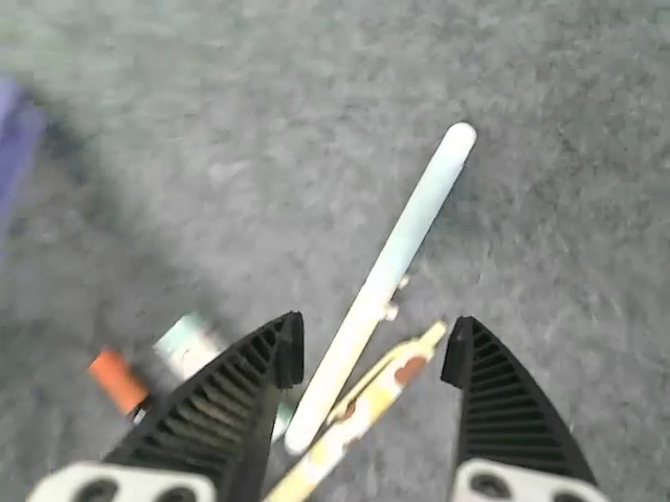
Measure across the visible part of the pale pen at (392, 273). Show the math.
True size ≈ 15.0 cm
Endpoints: (294, 454), (472, 128)
Apparent size = √((472 − 294)² + (454 − 128)²) = 371 px
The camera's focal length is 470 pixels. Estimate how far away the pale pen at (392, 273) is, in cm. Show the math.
Depth = focal length × true size / apparent size = 470 × 15.0 / 371 = 19.0 cm
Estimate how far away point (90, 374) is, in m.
0.20
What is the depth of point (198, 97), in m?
0.20
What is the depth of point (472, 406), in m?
0.10
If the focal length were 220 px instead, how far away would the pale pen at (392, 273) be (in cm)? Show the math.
Depth = focal length × true size / apparent size = 220 × 15.0 / 371 = 8.9 cm
